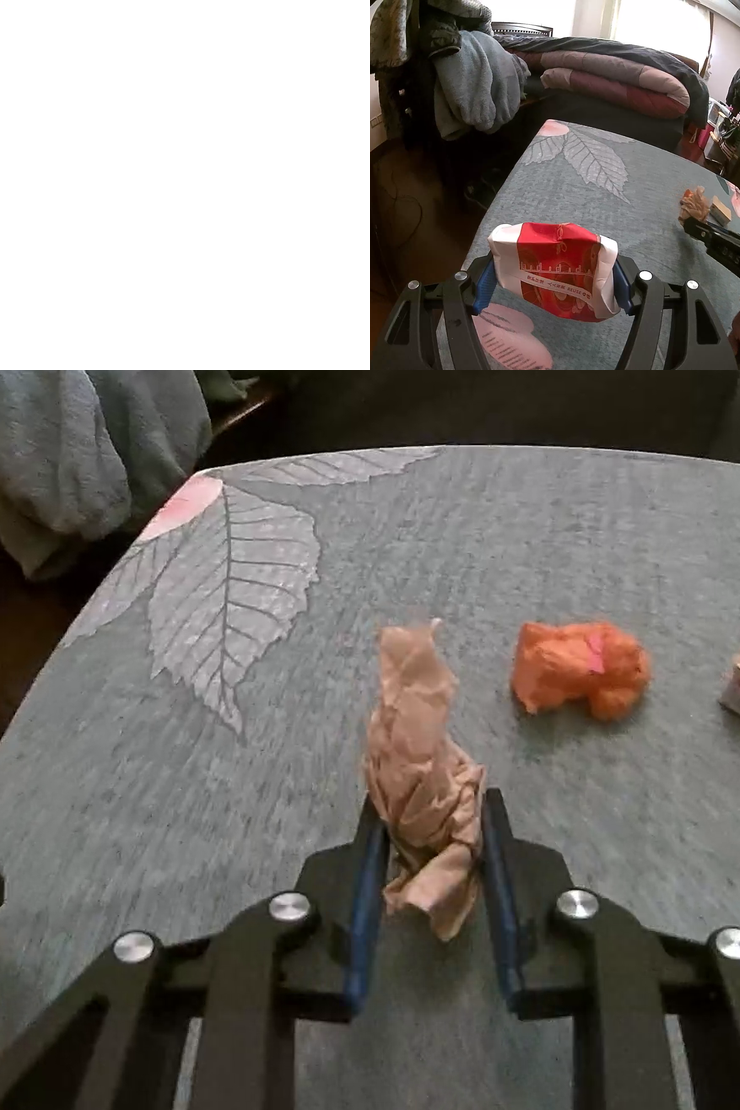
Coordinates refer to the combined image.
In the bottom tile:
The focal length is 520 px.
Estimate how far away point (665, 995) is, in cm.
6.2
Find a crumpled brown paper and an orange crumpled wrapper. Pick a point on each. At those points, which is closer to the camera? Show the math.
Crumpled brown paper: pixel (418, 706), depth ≈ 10.5 cm
Orange crumpled wrapper: pixel (578, 669), depth ≈ 14.4 cm
Compare the depths: 10.5 < 14.4
Answer: crumpled brown paper
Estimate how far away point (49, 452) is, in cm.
37.2
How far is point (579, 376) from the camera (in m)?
0.402
